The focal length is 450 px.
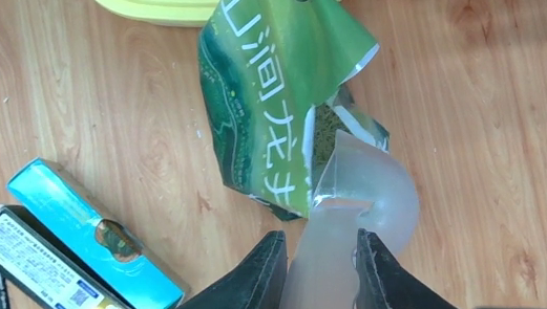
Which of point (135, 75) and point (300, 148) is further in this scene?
point (135, 75)

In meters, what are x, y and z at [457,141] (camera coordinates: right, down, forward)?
(0.215, -0.015, 0.511)

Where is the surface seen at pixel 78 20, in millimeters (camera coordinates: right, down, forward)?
(-204, -140, 508)

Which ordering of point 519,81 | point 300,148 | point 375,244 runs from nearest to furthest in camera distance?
point 375,244, point 300,148, point 519,81

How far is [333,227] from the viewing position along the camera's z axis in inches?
6.19

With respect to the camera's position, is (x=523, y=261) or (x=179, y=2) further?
(x=523, y=261)

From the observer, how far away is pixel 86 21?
50.9 centimetres

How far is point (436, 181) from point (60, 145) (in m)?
0.408

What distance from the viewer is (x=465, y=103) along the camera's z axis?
1.701 feet

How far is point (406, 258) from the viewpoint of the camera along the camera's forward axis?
1.599ft

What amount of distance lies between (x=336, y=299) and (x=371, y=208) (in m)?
0.068

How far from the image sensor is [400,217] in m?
0.191

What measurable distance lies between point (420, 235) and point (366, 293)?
0.429 meters

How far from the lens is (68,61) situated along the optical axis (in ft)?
1.645

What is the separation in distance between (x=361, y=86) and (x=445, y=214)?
0.176 m

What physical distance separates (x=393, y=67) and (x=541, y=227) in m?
0.260

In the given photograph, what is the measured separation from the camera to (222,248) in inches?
18.91

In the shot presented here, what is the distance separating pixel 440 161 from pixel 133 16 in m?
0.352

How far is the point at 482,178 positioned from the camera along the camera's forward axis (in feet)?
1.660

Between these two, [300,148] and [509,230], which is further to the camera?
[509,230]

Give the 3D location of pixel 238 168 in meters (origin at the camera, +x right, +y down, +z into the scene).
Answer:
(-0.028, 0.012, 0.379)

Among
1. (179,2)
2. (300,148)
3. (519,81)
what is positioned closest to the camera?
(300,148)

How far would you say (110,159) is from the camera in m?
0.488
